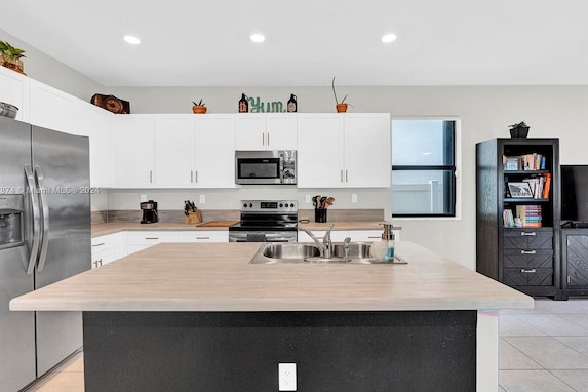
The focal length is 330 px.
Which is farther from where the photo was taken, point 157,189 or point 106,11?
point 157,189

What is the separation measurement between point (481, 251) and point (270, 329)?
3722 mm

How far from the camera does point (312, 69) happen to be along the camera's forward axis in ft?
11.9

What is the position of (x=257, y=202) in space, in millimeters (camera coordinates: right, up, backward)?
(-471, -84, -4248)

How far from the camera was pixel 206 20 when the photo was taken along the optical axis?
261 cm

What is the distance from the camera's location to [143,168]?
3.95 meters

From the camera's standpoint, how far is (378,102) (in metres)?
4.23

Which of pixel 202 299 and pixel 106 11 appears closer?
pixel 202 299

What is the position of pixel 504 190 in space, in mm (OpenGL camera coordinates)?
(2476, 68, -3884)

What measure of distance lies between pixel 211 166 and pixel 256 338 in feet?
9.40

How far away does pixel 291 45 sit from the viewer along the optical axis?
3055 mm

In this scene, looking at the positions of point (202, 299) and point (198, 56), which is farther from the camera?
point (198, 56)

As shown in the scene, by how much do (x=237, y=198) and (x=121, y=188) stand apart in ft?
4.48

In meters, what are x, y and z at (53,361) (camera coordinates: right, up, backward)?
(-1.65, -1.14, -2.31)

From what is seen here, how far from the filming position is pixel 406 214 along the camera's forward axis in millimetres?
4364

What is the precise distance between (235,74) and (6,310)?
2.91m

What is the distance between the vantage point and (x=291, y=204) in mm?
4221

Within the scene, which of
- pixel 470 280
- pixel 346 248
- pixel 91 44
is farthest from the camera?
pixel 91 44

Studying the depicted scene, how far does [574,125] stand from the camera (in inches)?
166

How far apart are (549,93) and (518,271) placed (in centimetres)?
233

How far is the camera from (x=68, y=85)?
355cm

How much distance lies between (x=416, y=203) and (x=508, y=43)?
2.07 metres

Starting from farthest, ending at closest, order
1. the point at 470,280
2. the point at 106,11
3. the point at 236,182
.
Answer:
the point at 236,182, the point at 106,11, the point at 470,280
